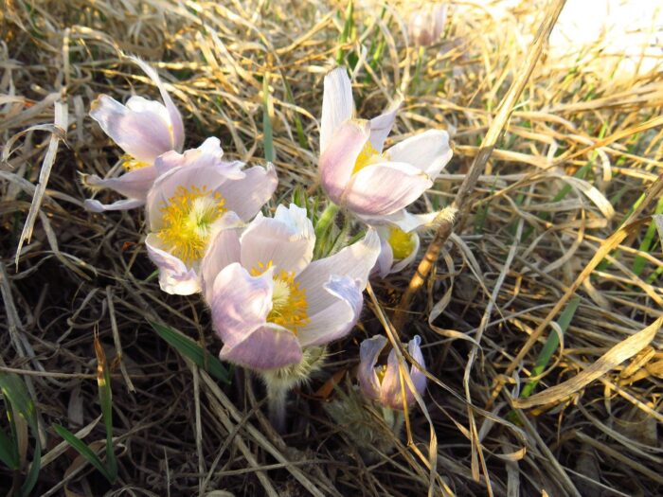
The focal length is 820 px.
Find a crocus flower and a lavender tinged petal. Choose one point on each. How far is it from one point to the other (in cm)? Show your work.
Crocus flower: pixel (281, 290), depth ≈ 25.0 cm
Lavender tinged petal: pixel (369, 365), depth ≈ 26.9 cm
Difference in the image plane ≈ 3.8 cm
Depth difference = 26.9 - 25.0 = 1.9 cm
Straight-line distance = √(difference in the image plane² + depth difference²) = √(3.8² + 1.9²) = 4.2 cm
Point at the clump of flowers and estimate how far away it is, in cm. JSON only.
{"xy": [280, 242], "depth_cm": 24.9}
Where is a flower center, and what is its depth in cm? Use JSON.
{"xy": [189, 221], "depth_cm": 26.0}
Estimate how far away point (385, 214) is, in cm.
25.9
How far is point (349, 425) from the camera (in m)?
0.279
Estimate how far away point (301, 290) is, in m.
0.259
